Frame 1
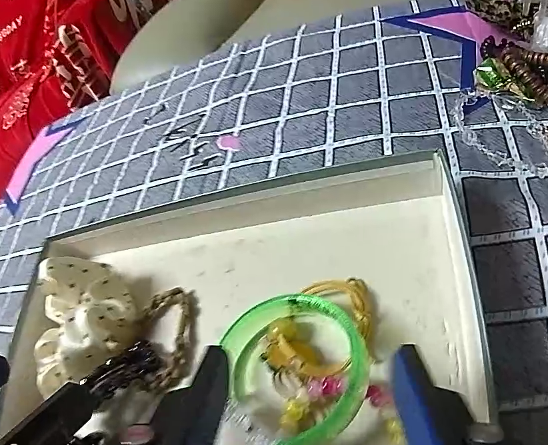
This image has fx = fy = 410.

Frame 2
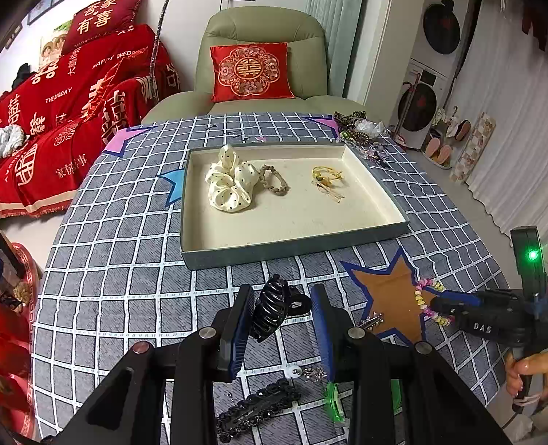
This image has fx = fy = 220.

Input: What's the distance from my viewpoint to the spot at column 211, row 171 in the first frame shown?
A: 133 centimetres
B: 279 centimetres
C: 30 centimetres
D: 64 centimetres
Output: C: 30 centimetres
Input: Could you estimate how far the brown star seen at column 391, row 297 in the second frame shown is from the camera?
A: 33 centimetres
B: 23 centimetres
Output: B: 23 centimetres
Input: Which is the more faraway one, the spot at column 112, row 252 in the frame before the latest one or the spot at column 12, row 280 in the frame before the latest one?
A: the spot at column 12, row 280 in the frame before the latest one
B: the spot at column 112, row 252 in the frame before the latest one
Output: A: the spot at column 12, row 280 in the frame before the latest one
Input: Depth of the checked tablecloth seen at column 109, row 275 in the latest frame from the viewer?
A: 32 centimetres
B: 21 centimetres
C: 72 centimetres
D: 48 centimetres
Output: B: 21 centimetres
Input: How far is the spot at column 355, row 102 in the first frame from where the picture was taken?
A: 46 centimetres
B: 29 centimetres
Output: B: 29 centimetres
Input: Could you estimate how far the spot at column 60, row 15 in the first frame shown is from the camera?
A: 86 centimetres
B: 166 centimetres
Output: A: 86 centimetres
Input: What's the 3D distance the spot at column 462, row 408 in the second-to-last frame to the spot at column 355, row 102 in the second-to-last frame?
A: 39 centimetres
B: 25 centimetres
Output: B: 25 centimetres
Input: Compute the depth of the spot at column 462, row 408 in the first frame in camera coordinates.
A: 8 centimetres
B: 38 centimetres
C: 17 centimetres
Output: A: 8 centimetres
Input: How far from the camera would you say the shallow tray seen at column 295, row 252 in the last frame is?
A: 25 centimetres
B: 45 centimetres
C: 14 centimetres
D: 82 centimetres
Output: A: 25 centimetres
